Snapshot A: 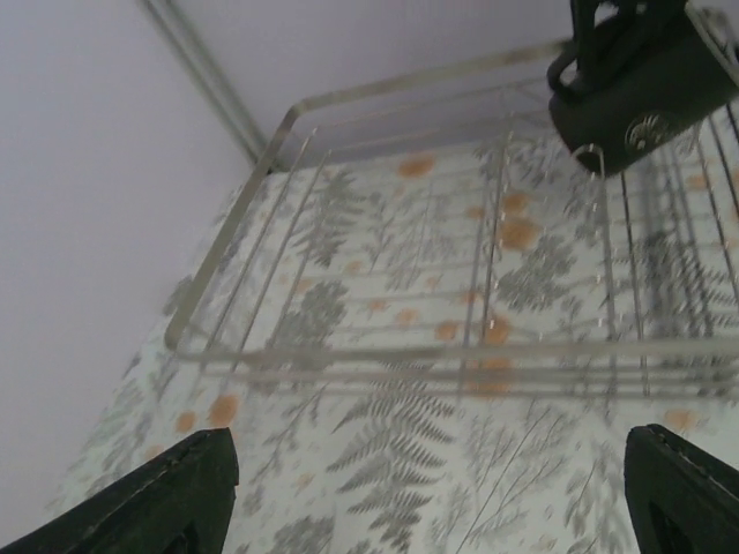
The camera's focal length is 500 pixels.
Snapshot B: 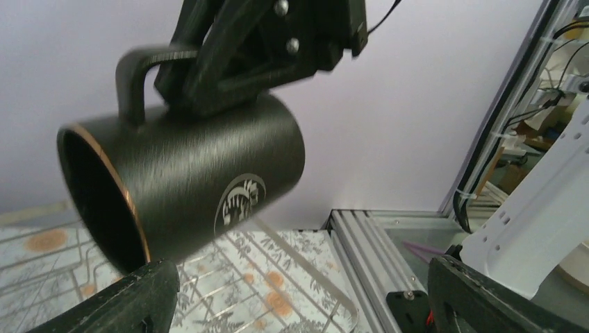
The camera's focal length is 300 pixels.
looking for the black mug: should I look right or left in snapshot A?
right

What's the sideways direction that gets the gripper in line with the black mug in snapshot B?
left

